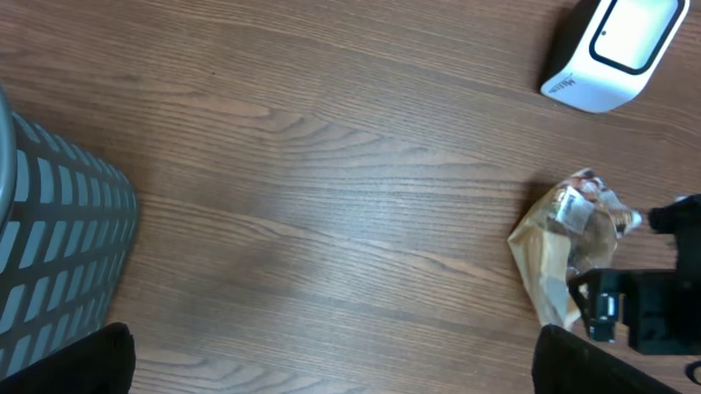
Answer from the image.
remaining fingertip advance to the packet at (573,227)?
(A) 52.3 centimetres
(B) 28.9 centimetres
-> B
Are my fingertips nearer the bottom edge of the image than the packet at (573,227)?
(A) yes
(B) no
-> A
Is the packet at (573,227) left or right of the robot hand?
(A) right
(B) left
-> A
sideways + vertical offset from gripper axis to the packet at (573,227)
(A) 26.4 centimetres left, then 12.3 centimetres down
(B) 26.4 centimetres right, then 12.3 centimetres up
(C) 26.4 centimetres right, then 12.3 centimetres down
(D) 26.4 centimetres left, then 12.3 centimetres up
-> C
